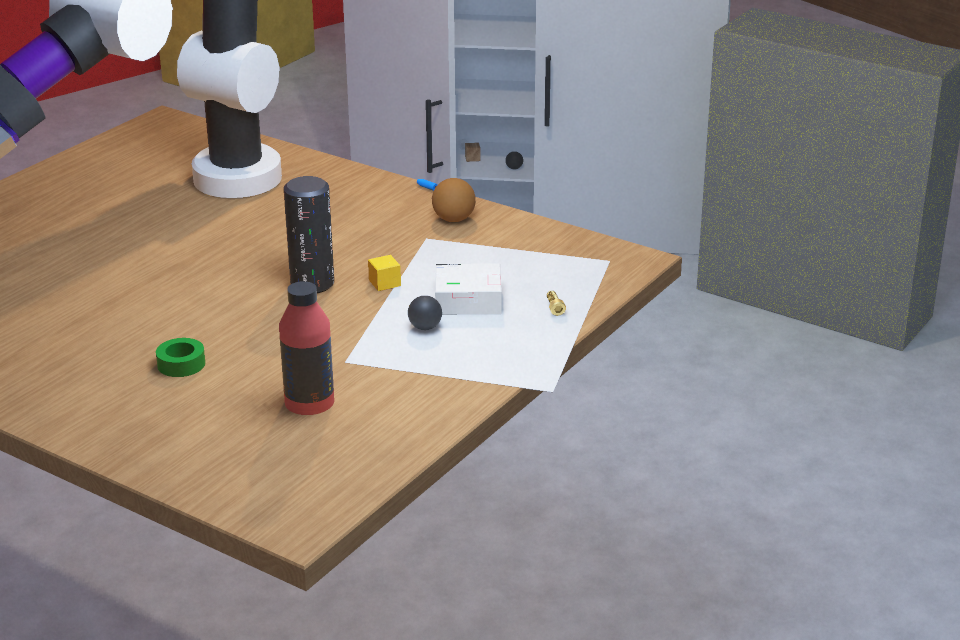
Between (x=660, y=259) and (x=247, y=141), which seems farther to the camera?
(x=247, y=141)

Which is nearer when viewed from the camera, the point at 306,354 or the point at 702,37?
the point at 306,354

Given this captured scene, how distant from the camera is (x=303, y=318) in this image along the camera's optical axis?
1.684m

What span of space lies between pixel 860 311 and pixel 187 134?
151.1cm

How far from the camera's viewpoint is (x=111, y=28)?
1.762 metres

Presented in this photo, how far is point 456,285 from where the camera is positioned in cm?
191.1

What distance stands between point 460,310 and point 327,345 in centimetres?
24.7

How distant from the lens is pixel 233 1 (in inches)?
82.12

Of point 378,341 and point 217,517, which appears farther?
point 378,341

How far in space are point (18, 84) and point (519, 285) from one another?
621 mm

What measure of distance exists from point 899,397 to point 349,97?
1313 millimetres

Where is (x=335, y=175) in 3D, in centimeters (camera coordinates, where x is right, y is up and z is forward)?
(-19.8, 19.8, 224.8)

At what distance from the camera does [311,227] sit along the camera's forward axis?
75.27 inches

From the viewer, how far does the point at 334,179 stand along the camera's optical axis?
2237mm

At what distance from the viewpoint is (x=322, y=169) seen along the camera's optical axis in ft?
7.430

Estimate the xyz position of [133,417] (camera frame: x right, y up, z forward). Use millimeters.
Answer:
(-365, -103, 1731)

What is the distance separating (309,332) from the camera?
1.686 metres
